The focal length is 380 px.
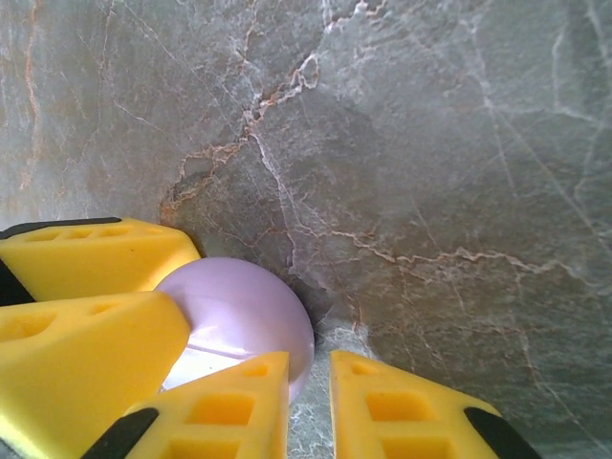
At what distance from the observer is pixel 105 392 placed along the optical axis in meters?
0.07

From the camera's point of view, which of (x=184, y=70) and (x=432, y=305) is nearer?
(x=432, y=305)

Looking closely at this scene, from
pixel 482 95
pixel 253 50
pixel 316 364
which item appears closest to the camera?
pixel 482 95

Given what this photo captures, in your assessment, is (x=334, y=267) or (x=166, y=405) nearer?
(x=166, y=405)

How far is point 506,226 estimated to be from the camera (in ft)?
0.21

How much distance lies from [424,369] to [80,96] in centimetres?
16.1

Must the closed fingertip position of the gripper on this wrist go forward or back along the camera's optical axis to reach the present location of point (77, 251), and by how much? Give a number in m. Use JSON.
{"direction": "forward", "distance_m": 0.027}

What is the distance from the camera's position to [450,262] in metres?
0.07

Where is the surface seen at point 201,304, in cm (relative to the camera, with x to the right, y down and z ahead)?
(-2.9, 2.1, 9.9)

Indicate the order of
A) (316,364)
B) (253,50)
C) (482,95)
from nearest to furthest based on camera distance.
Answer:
(482,95) → (253,50) → (316,364)

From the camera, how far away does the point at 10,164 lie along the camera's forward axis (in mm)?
250

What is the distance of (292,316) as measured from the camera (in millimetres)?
100

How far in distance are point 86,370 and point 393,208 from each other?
0.07m

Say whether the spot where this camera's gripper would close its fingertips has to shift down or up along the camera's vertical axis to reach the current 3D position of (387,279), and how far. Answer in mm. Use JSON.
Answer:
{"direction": "up", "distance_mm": 23}

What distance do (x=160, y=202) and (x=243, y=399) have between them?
91 millimetres

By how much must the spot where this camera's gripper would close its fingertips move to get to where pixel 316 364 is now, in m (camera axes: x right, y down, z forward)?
(0.002, 0.006, 0.019)

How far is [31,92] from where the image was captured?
183mm

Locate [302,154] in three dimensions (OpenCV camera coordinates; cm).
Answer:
(-0.2, -1.7, 8.8)

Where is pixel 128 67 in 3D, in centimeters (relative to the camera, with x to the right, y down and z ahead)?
(-6.0, -5.2, 12.2)

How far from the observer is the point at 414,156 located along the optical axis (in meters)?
0.07

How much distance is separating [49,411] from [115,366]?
0.51 inches

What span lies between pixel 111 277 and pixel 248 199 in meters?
0.06

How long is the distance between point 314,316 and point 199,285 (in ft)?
0.11

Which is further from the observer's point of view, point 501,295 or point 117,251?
point 117,251

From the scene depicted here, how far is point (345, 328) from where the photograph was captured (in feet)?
0.32

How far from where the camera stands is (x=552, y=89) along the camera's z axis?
54 mm

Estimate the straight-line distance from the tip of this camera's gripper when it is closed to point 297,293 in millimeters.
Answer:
21
